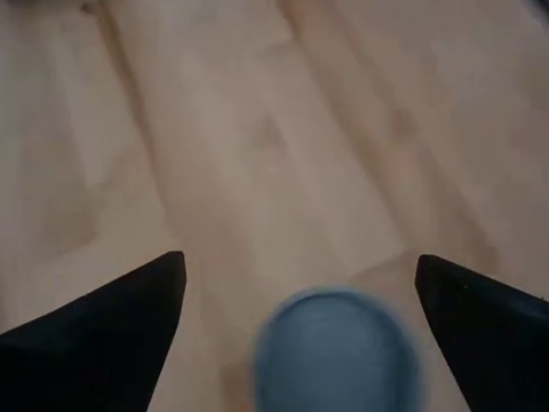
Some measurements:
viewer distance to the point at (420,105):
28.7 centimetres.
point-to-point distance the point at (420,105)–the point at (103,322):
28.3 centimetres.
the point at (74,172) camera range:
26.7 centimetres.
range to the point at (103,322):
6.4 centimetres.
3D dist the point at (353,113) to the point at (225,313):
17.3 centimetres.
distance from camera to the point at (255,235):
24.8 centimetres.
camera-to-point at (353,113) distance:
28.4 centimetres.
